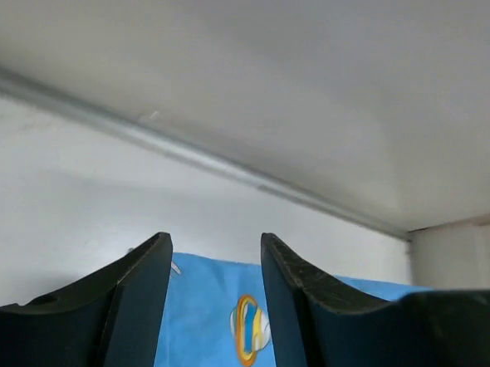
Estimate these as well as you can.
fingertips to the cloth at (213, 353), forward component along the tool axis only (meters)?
0.045 meters
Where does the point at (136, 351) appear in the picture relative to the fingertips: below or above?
Below
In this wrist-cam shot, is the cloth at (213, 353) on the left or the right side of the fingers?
Left
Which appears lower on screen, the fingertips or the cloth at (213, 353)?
The cloth at (213, 353)
